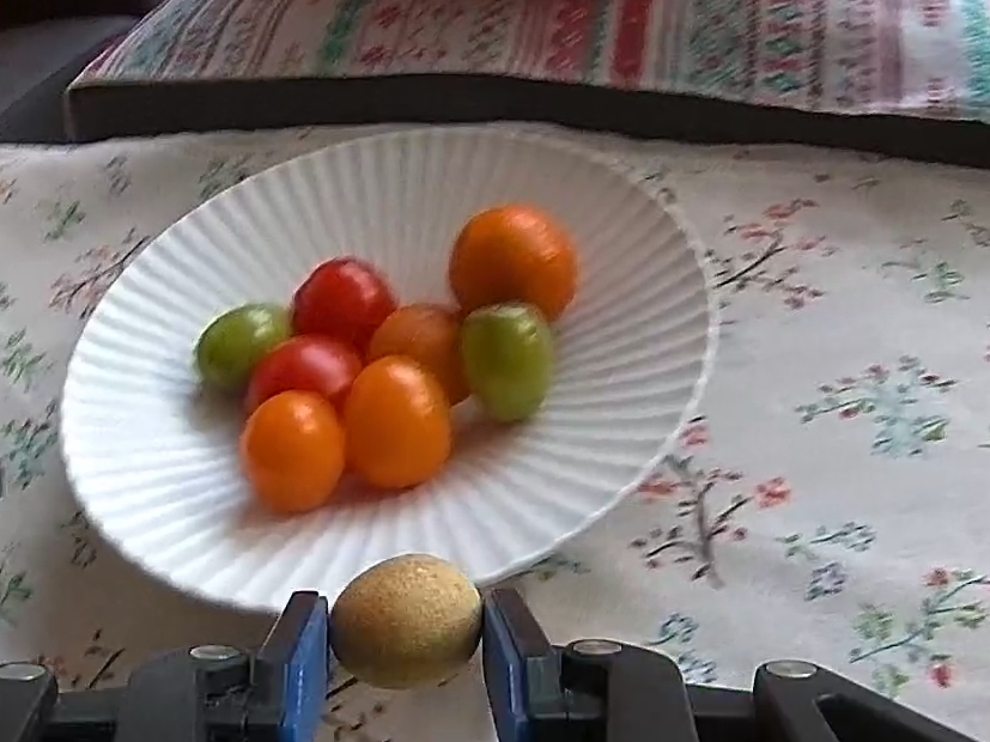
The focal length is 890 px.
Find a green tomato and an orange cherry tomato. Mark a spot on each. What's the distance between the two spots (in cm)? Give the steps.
Green tomato: at (506, 345), depth ≈ 25.9 cm
Orange cherry tomato: at (394, 409), depth ≈ 25.4 cm
Offset in the image plane ≈ 3.8 cm
Depth offset = 25.9 - 25.4 = 0.5 cm
Total distance = sqrt(offset in the image plane^2 + depth offset^2) = sqrt(3.8^2 + 0.5^2) = 3.8 cm
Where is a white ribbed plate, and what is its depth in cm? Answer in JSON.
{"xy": [147, 442], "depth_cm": 28.0}
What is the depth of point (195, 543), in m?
0.244
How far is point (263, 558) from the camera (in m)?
0.238
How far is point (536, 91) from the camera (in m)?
0.383
